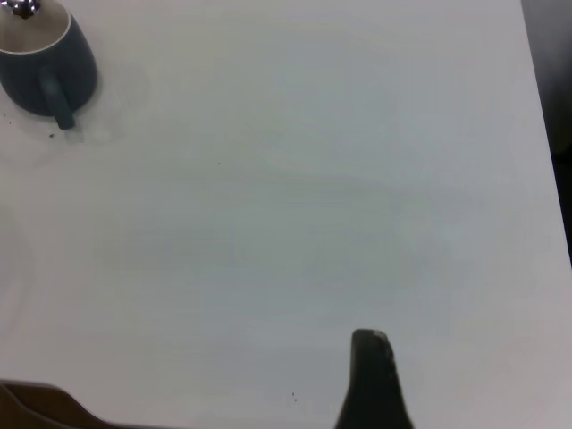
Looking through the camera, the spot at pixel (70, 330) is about 46.2 centimeters away.
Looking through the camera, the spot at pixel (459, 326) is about 47.6 centimeters away.
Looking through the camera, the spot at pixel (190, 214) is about 51.7 centimeters away.
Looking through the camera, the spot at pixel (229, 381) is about 44.8 centimeters away.
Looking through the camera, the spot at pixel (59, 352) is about 45.4 centimeters away.
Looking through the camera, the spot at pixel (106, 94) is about 57.9 centimeters away.
